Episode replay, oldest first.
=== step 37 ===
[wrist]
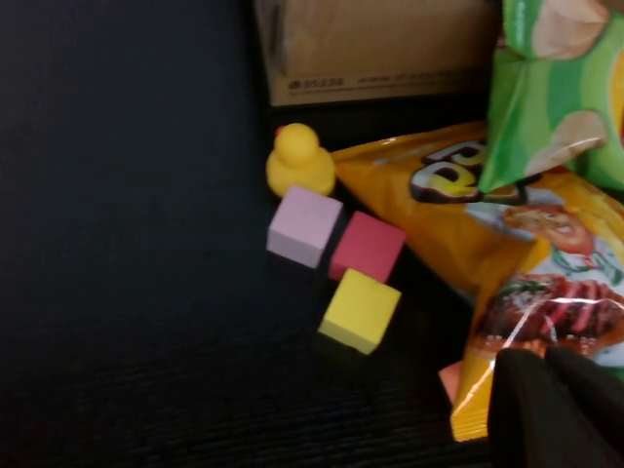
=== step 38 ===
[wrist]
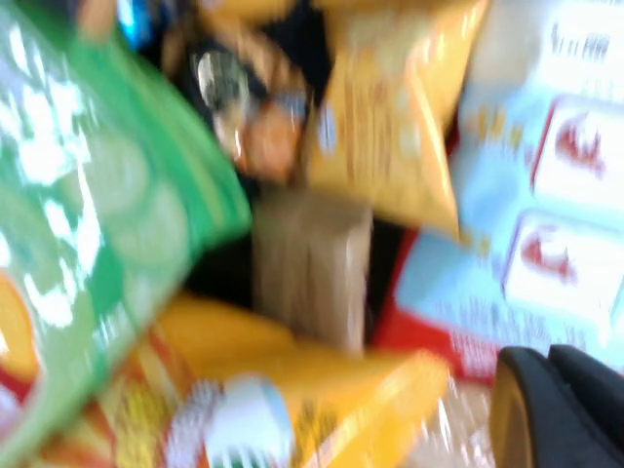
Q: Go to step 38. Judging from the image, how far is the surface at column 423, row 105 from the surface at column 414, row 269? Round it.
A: 7 cm.
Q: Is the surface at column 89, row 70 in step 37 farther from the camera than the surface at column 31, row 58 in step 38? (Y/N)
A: Y.
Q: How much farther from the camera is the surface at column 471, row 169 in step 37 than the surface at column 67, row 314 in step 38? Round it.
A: 18 cm.
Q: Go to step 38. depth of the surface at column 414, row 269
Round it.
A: 24 cm.
